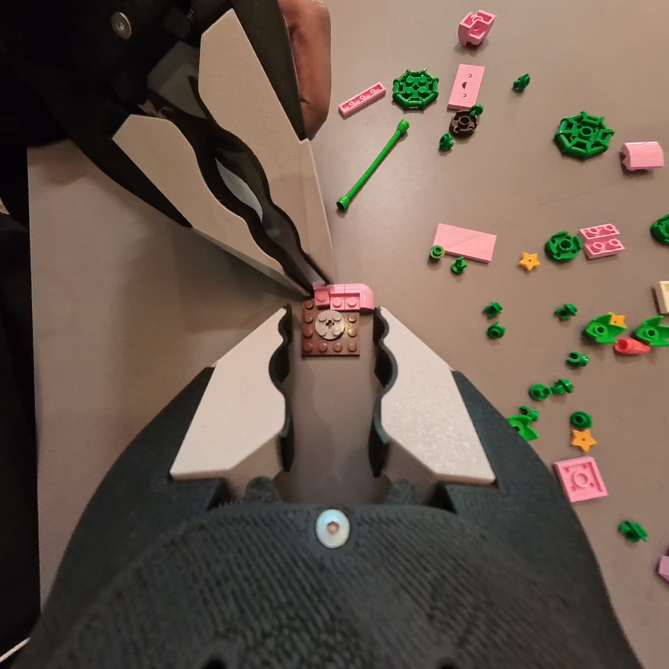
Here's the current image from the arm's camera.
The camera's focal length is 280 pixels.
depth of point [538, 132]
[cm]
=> 17.0
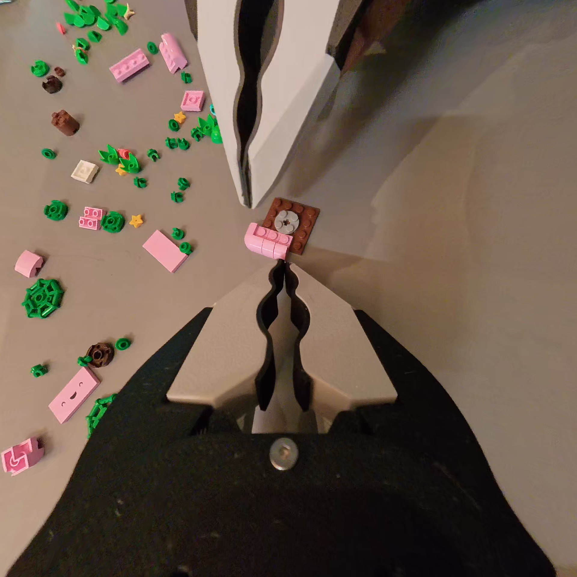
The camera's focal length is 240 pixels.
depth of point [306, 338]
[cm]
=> 8.3
